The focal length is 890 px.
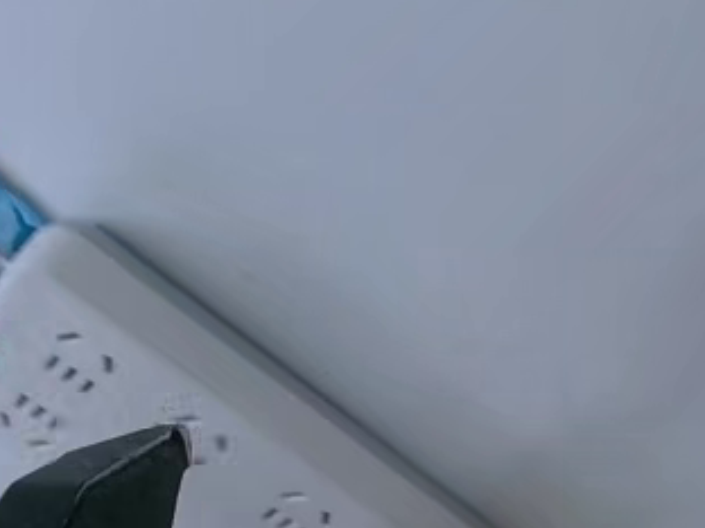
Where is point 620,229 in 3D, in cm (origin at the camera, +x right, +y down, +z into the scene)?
(6.5, -0.8, 21.2)

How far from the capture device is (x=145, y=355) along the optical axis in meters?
0.281

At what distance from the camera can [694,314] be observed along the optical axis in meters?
0.217

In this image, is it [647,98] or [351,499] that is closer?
[647,98]

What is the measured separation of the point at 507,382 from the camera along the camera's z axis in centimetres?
26.3

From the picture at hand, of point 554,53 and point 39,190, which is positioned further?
point 39,190

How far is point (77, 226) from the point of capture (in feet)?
0.948

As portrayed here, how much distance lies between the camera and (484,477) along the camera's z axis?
11.39 inches

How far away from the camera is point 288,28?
0.221m

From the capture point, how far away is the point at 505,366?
10.22 inches

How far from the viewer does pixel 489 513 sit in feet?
0.977

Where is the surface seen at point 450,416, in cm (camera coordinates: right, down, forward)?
(3.2, 5.0, 28.1)

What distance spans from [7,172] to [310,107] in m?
0.115

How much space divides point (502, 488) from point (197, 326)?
11.4 centimetres

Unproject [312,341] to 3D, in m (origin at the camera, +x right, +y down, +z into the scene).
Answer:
(-0.013, 0.026, 0.287)

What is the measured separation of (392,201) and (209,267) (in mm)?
74

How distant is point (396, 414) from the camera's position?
0.949 feet

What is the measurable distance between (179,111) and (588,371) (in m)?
0.136

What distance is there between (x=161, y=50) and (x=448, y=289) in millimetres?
101

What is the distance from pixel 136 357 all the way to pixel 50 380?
36 millimetres

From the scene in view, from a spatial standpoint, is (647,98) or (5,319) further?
(5,319)
